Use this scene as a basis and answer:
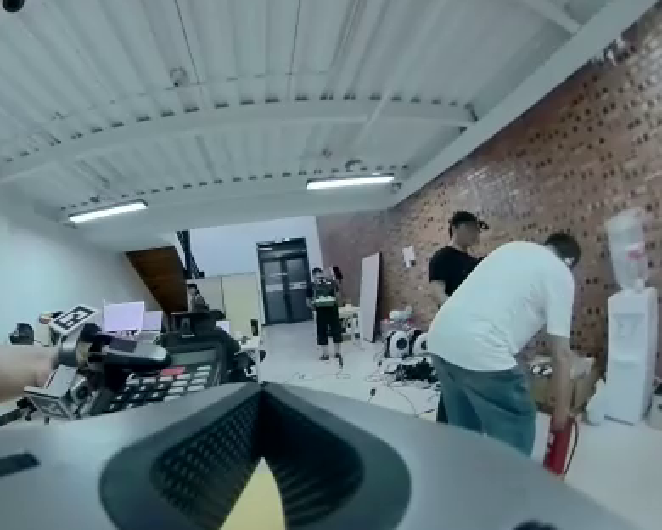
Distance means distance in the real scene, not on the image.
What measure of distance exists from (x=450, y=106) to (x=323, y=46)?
1733 mm

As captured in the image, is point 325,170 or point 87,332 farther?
point 325,170

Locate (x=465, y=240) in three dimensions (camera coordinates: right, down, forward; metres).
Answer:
(1.032, -0.181, 1.947)

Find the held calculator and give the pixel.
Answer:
[151,379]

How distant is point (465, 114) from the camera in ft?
8.826

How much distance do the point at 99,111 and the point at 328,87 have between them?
6.863 feet

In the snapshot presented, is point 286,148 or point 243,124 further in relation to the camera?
point 286,148

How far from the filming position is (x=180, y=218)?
3.778 m

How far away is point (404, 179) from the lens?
4.290 metres

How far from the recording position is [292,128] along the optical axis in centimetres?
260.7

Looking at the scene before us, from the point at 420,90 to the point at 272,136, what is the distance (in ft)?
5.377

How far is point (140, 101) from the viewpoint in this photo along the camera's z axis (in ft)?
5.050

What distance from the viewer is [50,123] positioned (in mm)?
1225

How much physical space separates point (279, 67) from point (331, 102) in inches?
26.57

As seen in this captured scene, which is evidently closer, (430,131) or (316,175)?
(430,131)

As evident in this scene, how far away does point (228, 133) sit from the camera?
239.3cm

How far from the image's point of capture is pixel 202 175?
313.8 centimetres

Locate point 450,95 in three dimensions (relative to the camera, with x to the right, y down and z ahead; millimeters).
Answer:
(1363, -1755, 2468)
